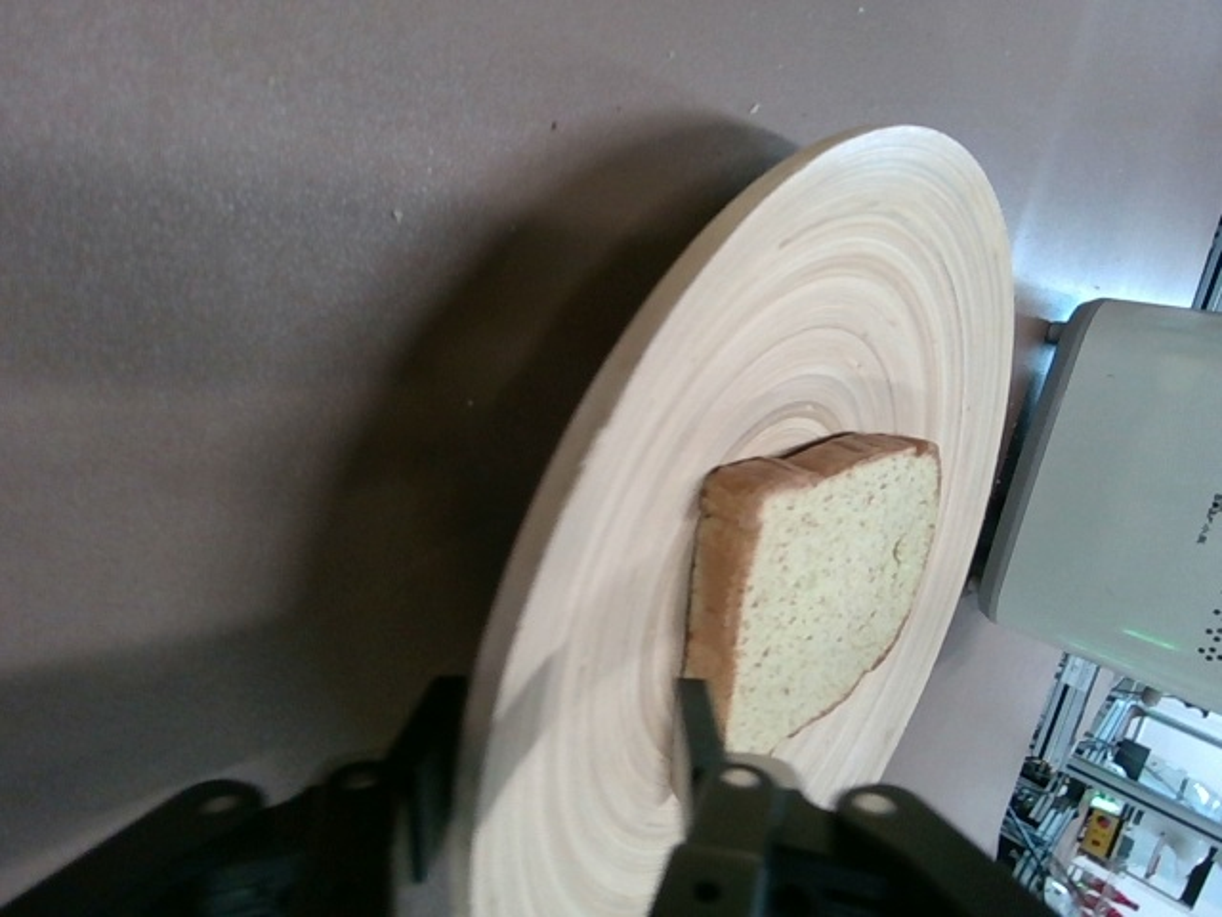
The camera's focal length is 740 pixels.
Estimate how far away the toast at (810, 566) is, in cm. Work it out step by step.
Physical size ≈ 10.7 cm
Edges: (791, 737), (826, 437)
Size in pixels = √((826 - 791)² + (737 - 437)²) = 302 px
Depth = focal length × physical size / size in pixels = 740 × 10.7 / 302 = 26.2 cm
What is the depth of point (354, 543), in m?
0.152
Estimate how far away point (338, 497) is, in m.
0.147
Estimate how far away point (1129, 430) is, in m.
0.457
